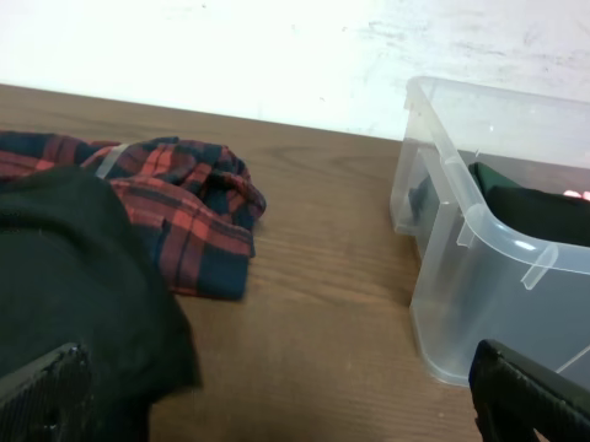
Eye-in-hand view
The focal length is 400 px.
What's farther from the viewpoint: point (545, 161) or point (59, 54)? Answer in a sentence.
Point (59, 54) lies farther out.
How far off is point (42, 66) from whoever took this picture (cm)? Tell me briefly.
About 57.9 centimetres.
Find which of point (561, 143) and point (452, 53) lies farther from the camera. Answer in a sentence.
Point (452, 53) is deeper.
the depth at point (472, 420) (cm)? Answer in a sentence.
Point (472, 420) sits about 26.3 centimetres away.
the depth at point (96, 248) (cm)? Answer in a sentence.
Its depth is about 24.2 centimetres.
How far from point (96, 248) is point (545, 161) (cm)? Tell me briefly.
Close to 45.3 centimetres.
